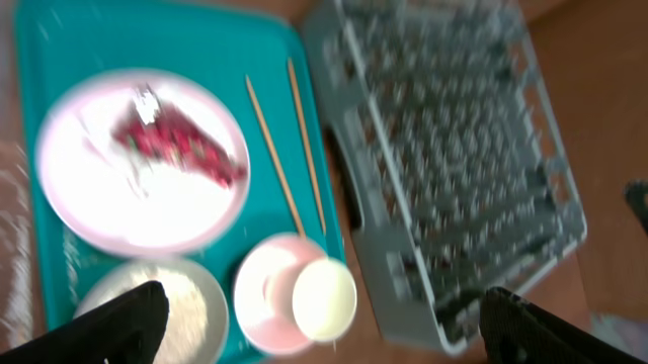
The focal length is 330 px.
If the plate near <163, 223> stays put, must the gripper move to the right to align with it?
Options: Yes | No

No

Is moving left what the chopstick near <250, 89> must do to come in line with the stationary gripper?
Options: Yes | No

No

Picture-wise, does getting the plate near <163, 223> to the chopstick near <250, 89> require moving it down or up?
Options: up | down

up

